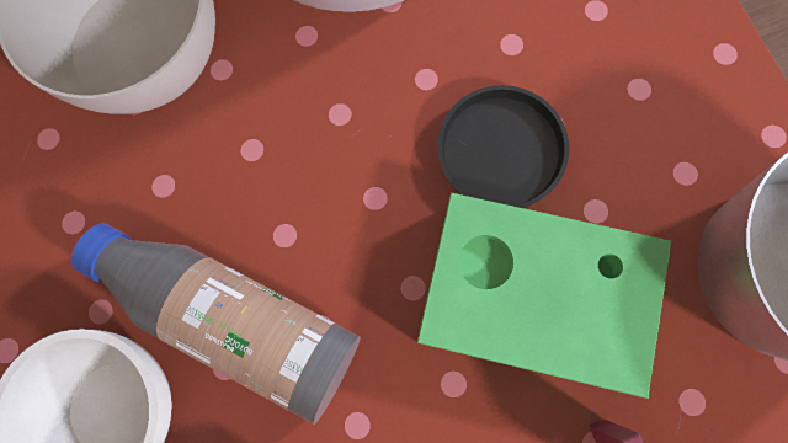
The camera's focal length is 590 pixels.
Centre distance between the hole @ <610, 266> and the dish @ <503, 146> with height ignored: 89 mm
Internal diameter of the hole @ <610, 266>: 13 mm
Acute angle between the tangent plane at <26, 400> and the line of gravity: 13 degrees
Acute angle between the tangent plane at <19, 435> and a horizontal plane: 80 degrees
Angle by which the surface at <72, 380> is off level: 48 degrees
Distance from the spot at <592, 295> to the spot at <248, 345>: 177 mm
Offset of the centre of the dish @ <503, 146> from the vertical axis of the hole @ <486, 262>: 73 mm
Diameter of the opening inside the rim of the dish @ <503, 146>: 72 mm
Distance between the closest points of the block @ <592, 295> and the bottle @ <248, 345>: 31 mm
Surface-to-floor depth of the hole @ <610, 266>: 18 mm
